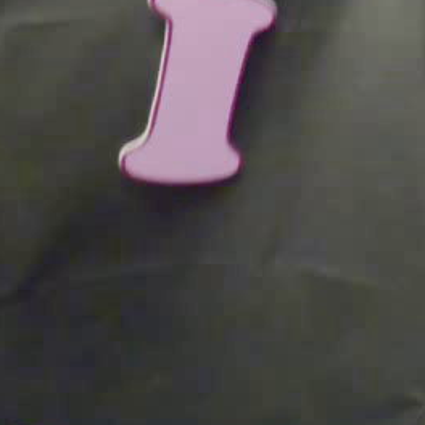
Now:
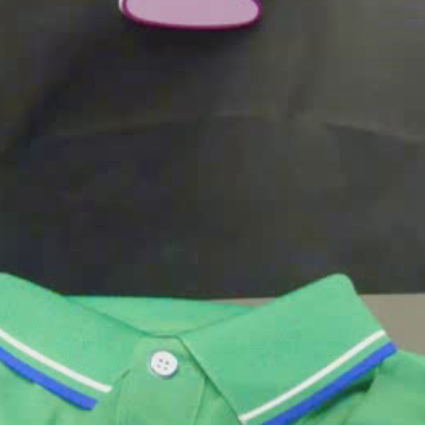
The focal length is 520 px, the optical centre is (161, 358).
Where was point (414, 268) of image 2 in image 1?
[370, 402]
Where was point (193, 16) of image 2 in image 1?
[182, 172]
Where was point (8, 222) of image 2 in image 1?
[18, 355]
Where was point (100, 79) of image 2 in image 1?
[101, 231]
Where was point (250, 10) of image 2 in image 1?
[232, 163]
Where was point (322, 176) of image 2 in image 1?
[292, 318]
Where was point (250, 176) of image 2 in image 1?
[228, 318]
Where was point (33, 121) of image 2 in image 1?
[41, 266]
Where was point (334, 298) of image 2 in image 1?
out of view
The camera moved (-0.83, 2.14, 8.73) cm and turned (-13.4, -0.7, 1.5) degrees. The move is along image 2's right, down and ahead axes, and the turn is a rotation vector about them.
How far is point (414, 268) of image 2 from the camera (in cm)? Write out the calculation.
In image 1: (370, 402)
Lens distortion: too large to triangulate
Depth by eye: about 57.5 cm
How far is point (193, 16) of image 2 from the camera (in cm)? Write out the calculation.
In image 1: (182, 172)
Lens distortion: too large to triangulate
Depth by eye: about 40.2 cm
